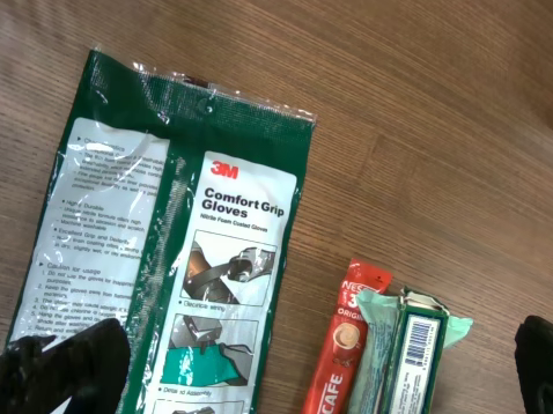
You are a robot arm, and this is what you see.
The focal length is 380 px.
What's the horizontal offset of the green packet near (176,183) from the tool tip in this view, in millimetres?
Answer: Should be 84 millimetres to the left.
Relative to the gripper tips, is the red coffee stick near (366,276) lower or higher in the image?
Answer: In the image, the red coffee stick near (366,276) appears higher than the gripper tips.
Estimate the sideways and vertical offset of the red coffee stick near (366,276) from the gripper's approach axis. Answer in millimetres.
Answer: Shift 28 millimetres to the right and 83 millimetres down.
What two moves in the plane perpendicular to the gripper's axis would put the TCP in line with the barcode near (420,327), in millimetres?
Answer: To center the barcode near (420,327) on the tool axis, the gripper moves 52 millimetres to the right and 74 millimetres down.
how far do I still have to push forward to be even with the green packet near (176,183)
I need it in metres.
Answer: 0.125 metres along the approach axis.
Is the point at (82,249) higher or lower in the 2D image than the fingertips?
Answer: In the 2D image, the point at (82,249) appears higher than the fingertips.
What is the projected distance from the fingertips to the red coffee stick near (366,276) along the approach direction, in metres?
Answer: About 0.138 metres along the axis.
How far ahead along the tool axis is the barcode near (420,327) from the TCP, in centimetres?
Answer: About 8.1 centimetres.
